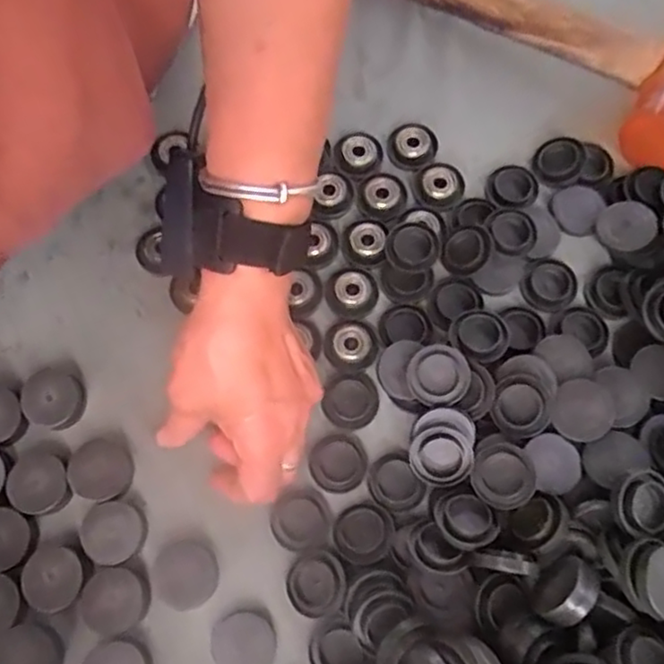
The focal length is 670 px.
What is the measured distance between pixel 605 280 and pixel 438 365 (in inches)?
4.94

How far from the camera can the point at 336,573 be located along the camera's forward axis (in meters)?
0.350

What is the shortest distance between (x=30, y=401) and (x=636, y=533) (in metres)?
0.327

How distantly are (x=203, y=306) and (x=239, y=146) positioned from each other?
0.255 ft

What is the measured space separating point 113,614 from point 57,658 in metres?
0.038

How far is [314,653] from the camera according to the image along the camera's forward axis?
1.138ft

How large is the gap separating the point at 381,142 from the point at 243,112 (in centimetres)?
17.4

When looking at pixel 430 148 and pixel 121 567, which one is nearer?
pixel 121 567

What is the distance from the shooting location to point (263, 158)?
0.298 m

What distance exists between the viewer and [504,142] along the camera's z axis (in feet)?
1.478

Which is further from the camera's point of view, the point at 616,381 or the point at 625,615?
the point at 616,381

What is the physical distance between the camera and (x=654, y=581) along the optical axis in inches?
12.16

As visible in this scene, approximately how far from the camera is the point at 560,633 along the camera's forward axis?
31.9 centimetres

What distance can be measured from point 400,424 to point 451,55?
0.263m

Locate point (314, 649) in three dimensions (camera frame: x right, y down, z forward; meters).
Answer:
(-0.009, 0.166, 0.348)

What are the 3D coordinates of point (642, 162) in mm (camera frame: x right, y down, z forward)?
(194, -106, 431)

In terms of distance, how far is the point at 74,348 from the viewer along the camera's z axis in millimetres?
407

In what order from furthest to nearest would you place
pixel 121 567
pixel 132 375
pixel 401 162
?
pixel 401 162 > pixel 132 375 > pixel 121 567

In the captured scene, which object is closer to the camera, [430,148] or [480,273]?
[480,273]

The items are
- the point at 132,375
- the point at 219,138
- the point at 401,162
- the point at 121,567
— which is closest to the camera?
the point at 219,138

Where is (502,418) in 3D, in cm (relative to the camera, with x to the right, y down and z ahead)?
(9.3, 4.7, 37.1)

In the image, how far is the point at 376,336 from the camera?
40.3 centimetres

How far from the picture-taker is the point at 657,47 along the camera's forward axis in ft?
1.401
